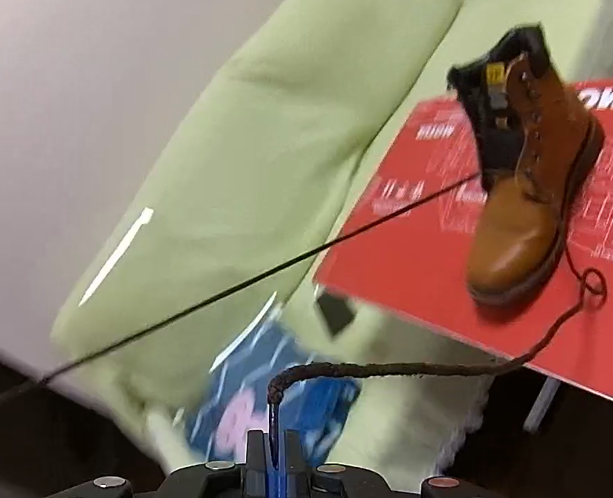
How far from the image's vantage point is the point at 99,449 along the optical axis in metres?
3.094

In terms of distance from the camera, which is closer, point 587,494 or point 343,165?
point 587,494

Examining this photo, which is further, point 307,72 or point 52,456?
point 52,456

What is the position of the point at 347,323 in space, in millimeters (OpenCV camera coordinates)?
(91, 162, 1123)

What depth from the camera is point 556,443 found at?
37.34 inches

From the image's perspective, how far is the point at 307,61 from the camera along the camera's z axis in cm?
138.9

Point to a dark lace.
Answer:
(240, 290)

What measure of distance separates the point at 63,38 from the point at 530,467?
5.626 feet

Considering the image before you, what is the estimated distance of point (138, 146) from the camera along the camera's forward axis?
5.019 feet

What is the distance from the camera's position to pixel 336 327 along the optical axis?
1.146m

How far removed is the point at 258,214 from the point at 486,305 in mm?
899

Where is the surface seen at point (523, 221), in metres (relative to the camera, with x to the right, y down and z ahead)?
(0.219, -0.033, 0.489)

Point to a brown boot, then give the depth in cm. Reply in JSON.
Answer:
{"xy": [527, 185], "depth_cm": 48.0}

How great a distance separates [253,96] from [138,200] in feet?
1.371

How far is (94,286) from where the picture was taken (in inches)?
50.55

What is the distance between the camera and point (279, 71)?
1.365 meters

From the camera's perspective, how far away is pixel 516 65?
0.442m

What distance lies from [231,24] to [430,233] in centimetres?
125.3
